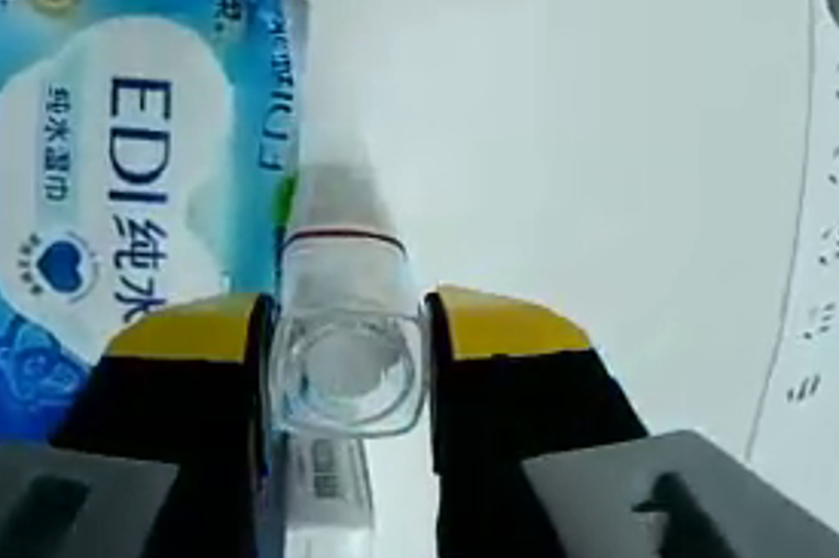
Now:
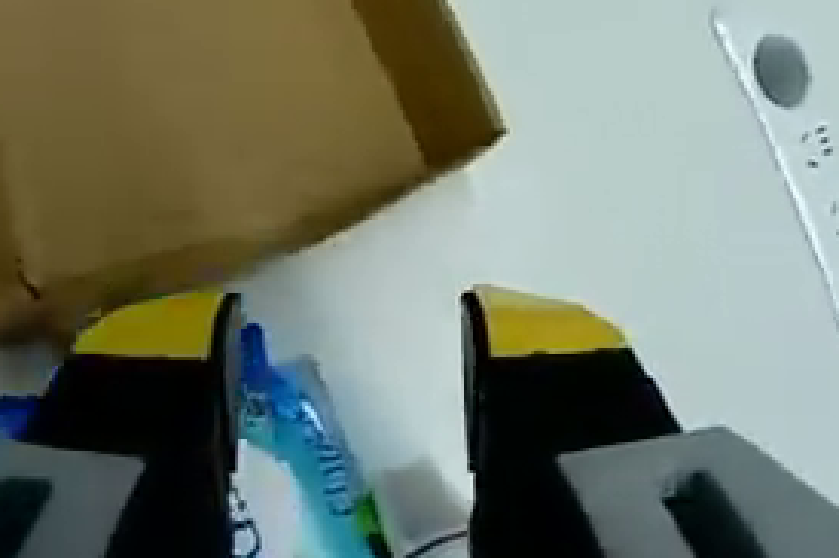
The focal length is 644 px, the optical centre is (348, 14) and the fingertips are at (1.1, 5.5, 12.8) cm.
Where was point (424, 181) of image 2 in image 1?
out of view
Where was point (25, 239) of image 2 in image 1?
out of view
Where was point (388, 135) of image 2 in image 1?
out of view
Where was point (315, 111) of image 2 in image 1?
out of view
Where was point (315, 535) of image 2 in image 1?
[227, 180]
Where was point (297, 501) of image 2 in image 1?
[225, 135]
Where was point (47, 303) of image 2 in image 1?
out of view
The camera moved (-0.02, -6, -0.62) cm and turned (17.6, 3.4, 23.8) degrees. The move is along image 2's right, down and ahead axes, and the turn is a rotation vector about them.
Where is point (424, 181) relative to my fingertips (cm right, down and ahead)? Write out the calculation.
Same point in image 1: out of view, so can't triangulate
Estimated depth ~ 21.3 cm
Right of the camera ~ 2.6 cm
Down from the camera ~ 5.7 cm
Offset = (right, down, depth) - fingertips = (2.6, 5.7, 21.3) - (1.1, 5.5, 12.8) = (1.5, 0.2, 8.5) cm
Between the fingers? no
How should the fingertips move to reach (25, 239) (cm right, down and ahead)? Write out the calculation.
Same point in image 1: out of view, so can't triangulate
Estimated depth ~ 15.0 cm
Right of the camera ~ -8.7 cm
Down from the camera ~ 6.1 cm
Offset = (right, down, depth) - fingertips = (-8.7, 6.1, 15.0) - (1.1, 5.5, 12.8) = (-9.8, 0.6, 2.2) cm
Between the fingers? no
